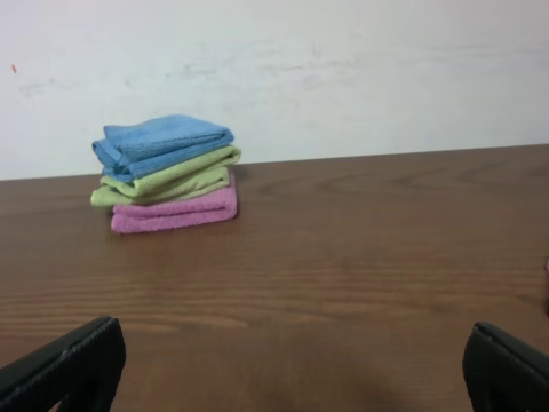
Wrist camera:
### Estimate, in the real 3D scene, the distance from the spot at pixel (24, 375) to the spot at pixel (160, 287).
I get 325 mm.

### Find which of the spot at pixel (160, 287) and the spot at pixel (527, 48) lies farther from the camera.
The spot at pixel (527, 48) is more distant.

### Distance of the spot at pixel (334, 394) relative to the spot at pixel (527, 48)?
609 mm

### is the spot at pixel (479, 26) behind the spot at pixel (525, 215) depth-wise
Yes.

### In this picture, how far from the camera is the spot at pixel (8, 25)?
The spot at pixel (8, 25) sits about 599 mm away.

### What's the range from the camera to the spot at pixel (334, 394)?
Somewhere near 261 mm.

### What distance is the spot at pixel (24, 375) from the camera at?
Somewhere near 65 mm.

